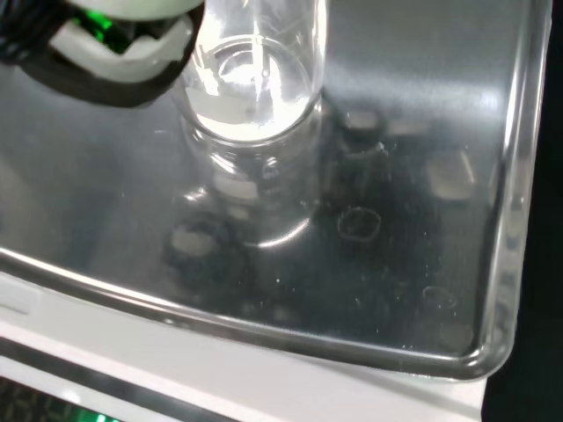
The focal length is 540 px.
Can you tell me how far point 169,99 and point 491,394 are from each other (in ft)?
0.453

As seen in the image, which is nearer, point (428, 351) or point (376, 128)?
point (428, 351)

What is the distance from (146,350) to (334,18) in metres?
0.130

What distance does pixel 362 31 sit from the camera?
19.1cm

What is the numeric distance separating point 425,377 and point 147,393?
8.1cm

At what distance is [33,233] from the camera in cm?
16.7

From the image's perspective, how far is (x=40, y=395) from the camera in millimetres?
166

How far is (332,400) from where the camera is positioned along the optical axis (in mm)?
156

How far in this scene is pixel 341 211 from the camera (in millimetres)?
166

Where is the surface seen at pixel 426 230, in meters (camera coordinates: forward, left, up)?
(0.162, -0.043, -0.006)

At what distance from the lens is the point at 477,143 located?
0.564 feet

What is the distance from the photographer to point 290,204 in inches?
6.62

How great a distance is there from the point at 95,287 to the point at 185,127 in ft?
0.193

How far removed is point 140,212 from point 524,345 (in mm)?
125

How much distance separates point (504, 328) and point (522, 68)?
3.50 inches

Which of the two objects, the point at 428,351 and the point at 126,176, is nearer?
the point at 428,351

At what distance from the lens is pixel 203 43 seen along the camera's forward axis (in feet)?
0.614

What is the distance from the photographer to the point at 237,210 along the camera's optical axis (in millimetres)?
168

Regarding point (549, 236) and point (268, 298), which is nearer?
point (268, 298)

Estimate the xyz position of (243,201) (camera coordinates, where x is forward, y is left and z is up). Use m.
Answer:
(0.169, 0.013, 0.003)

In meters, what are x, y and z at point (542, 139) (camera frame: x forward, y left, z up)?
(0.184, -0.088, 0.025)
